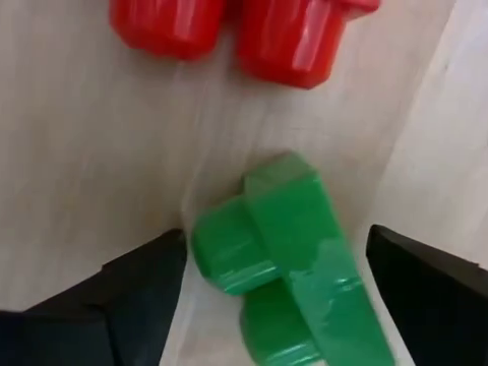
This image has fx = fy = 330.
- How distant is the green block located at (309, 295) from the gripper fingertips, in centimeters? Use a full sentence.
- The straight-line distance between the gripper tips and the green block located at (309, 295) is 2.7 cm.
